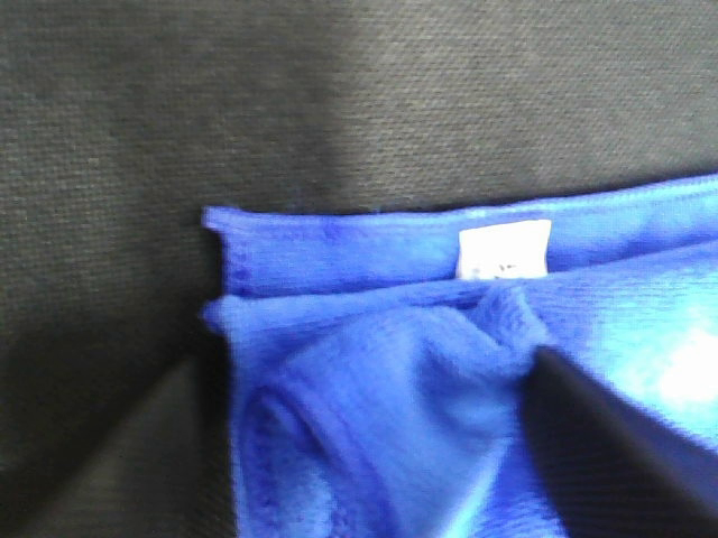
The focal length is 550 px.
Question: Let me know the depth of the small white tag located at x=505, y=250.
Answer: 13.3 cm

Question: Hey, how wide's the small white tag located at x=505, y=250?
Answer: 1.3 cm

